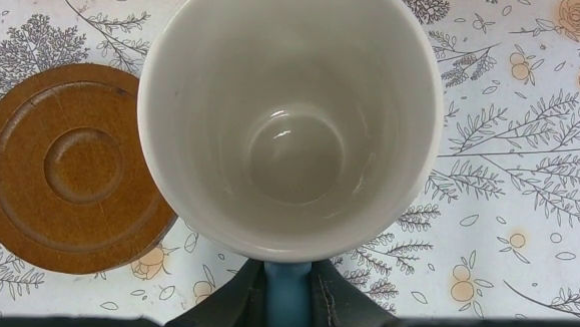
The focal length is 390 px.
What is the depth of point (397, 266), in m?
0.21
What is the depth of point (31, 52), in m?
0.21
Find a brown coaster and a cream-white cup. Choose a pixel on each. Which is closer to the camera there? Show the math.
Brown coaster: pixel (65, 191), depth ≈ 20.2 cm
Cream-white cup: pixel (291, 104), depth ≈ 16.1 cm
Comparison: 16.1 < 20.2
Closer to the camera: cream-white cup
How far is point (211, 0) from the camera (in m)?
0.11
